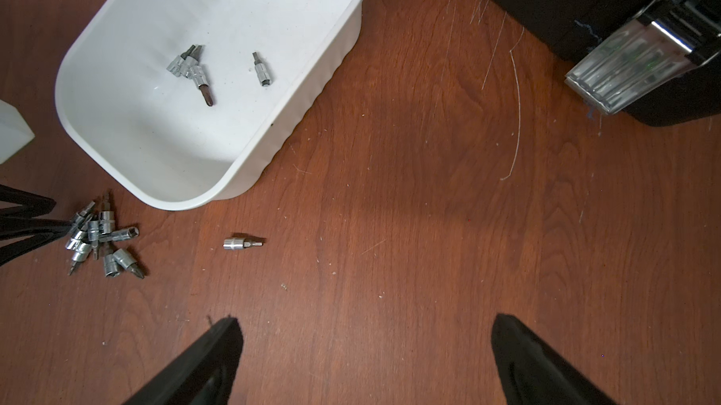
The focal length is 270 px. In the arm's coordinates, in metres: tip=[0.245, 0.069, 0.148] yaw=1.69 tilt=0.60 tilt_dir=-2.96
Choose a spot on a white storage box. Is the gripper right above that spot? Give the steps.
White storage box: pixel (274, 1)
Going straight down, the gripper lands at: (378, 267)
Offset right in the picture ≈ -0.105 m
Offset up in the picture ≈ 0.237 m
Picture right, in the arm's axes = (cos(yaw), sin(yaw)) = (cos(1.69), sin(1.69)) = (-0.119, 0.993)
Picture up, in the arm's axes = (-sin(yaw), cos(yaw)) = (-0.993, -0.119)
Move = offset right × picture right + offset up × picture up = -0.105 × (-0.119, 0.993) + 0.237 × (-0.993, -0.119) = (-0.223, -0.132) m
Target = tip + move = (0.245, 0.069) + (-0.223, -0.132) = (0.022, -0.063) m
Length of the move = √((-0.223)² + (-0.132)²) = 0.259 m
Lined up (within 0.02 m)? 0.259 ≥ 0.02, so no
